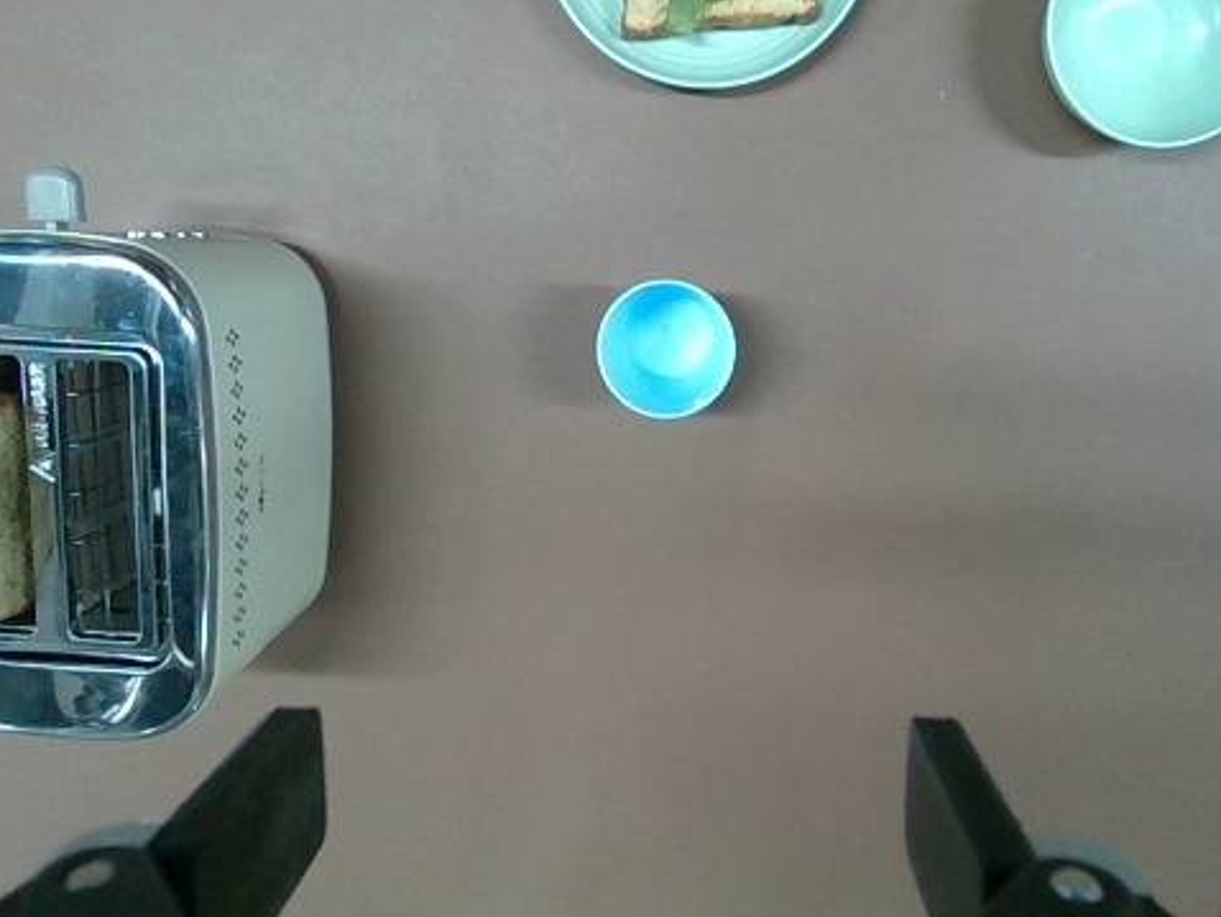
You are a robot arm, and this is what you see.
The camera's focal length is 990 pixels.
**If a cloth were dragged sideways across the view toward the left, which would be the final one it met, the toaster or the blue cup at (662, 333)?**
the toaster

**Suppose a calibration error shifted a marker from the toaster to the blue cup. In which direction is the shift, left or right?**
right

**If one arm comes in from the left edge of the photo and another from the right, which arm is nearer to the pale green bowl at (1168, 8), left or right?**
right

